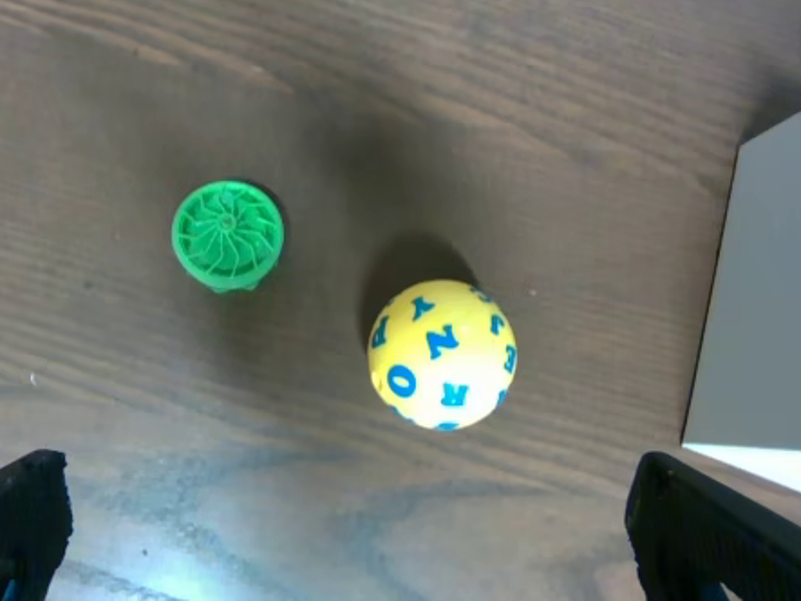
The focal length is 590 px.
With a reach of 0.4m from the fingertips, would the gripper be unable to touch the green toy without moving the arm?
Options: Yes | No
No
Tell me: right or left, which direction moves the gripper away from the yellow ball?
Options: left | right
left
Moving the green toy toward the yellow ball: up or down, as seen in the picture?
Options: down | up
down
